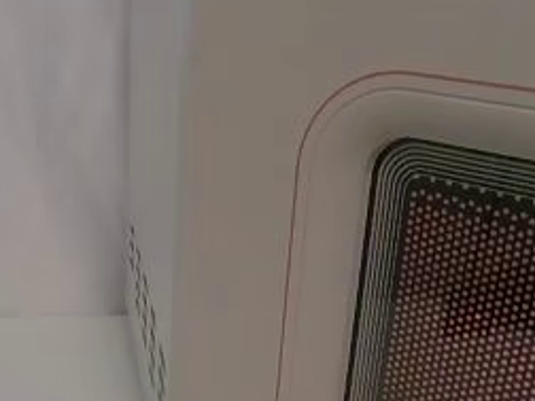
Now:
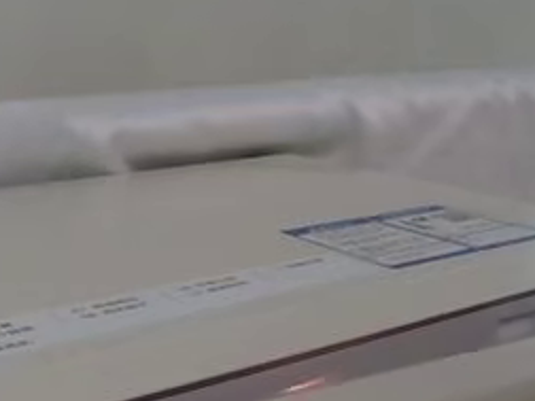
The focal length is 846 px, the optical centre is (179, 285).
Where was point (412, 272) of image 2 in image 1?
out of view
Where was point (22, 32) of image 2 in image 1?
out of view
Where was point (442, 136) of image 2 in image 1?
out of view
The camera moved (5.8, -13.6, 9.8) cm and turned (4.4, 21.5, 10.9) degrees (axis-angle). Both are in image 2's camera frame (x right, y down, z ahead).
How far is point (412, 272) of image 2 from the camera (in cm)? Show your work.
Match in image 1: out of view, so can't triangulate
Depth ~ 28.8 cm
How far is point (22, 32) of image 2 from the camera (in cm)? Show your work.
Match in image 1: out of view, so can't triangulate
Depth ~ 54.4 cm
